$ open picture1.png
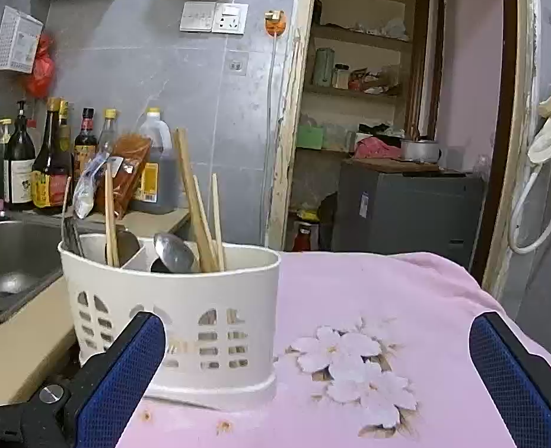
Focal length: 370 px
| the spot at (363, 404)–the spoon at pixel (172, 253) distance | 8 inches |
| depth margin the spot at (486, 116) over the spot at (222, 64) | 20 inches |
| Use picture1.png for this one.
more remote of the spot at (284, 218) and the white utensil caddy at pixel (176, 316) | the spot at (284, 218) |
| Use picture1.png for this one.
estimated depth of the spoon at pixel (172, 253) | 10 inches |
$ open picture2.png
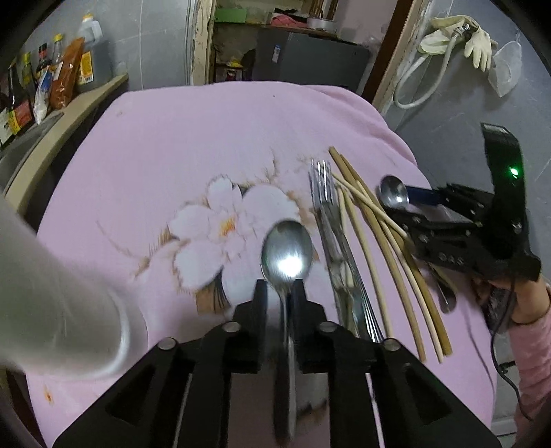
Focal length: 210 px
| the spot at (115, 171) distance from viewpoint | 6 inches |
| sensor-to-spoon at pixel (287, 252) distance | 5 inches |
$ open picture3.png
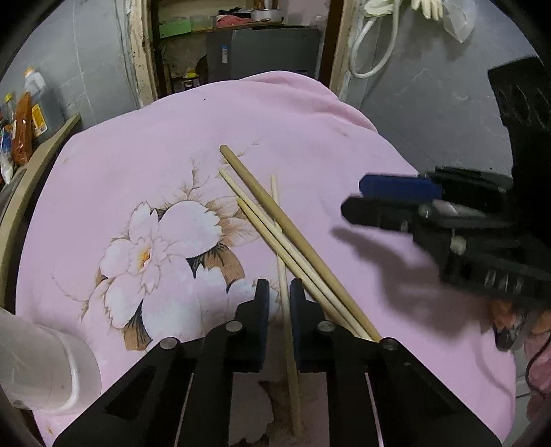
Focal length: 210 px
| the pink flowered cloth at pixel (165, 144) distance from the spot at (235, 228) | 5 inches |
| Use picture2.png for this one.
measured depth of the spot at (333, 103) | 11 inches |
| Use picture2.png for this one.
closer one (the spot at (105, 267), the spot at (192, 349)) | the spot at (192, 349) |
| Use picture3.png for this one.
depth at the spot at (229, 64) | 29 inches |
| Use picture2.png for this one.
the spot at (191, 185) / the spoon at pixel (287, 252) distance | 4 inches |
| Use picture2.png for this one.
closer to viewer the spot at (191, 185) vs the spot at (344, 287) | the spot at (344, 287) |
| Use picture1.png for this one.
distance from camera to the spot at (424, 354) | 15 inches |
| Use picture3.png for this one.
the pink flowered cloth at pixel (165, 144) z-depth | 8 inches |
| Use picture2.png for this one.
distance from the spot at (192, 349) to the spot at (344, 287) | 4 inches |
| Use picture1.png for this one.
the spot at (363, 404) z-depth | 11 inches |
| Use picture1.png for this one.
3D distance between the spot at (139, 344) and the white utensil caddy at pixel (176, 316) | 6 inches |
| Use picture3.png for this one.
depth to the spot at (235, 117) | 9 inches |
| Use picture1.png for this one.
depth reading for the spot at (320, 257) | 25 inches |
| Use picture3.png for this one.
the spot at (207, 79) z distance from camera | 44 inches |
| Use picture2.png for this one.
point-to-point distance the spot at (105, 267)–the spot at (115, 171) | 4 inches |
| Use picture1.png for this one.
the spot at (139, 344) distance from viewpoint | 4 inches |
